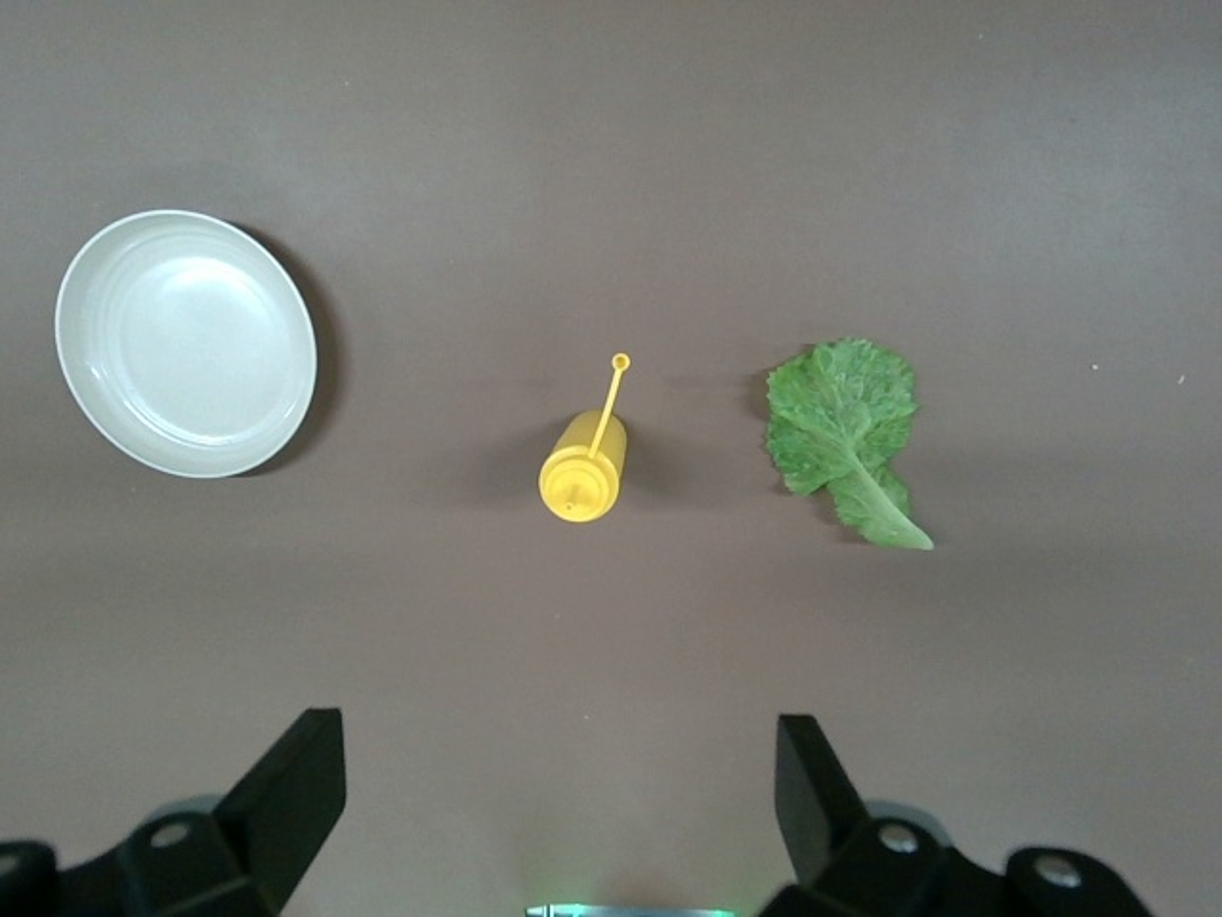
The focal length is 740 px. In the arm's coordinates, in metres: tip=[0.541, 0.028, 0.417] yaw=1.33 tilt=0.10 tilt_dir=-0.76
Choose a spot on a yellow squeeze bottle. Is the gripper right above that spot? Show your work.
Yellow squeeze bottle: pixel (579, 478)
Spot straight below the gripper: (618, 460)
Error right in the picture: about -0.021 m
Error up in the picture: about -0.003 m
Picture right, in the arm's axes = (cos(yaw), sin(yaw)) = (cos(1.33), sin(1.33)) = (0.238, 0.971)
Picture up, in the arm's axes = (-sin(yaw), cos(yaw)) = (-0.971, 0.238)
Move = error right * picture right + error up * picture up = -0.021 * (0.238, 0.971) + (-0.003) * (-0.971, 0.238) = (-0.002, -0.021) m
Target = tip + move = (0.541, 0.028) + (-0.002, -0.021) = (0.539, 0.007) m
Distance to move = sqrt((-0.002)^2 + (-0.021)^2) = 0.021 m
Lined up (within 0.02 m)? 0.021 >= 0.02, so no
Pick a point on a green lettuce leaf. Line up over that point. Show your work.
Green lettuce leaf: pixel (842, 405)
Spot straight below the gripper: (618, 460)
Error right in the picture: about 0.161 m
Error up in the picture: about 0.022 m
Picture right, in the arm's axes = (cos(yaw), sin(yaw)) = (cos(1.33), sin(1.33)) = (0.238, 0.971)
Picture up, in the arm's axes = (-sin(yaw), cos(yaw)) = (-0.971, 0.238)
Move = error right * picture right + error up * picture up = 0.161 * (0.238, 0.971) + 0.022 * (-0.971, 0.238) = (0.017, 0.162) m
Target = tip + move = (0.541, 0.028) + (0.017, 0.162) = (0.558, 0.190) m
Distance to move = sqrt(0.017^2 + 0.162^2) = 0.163 m
Lined up already (within 0.02 m)? 0.163 >= 0.02, so no
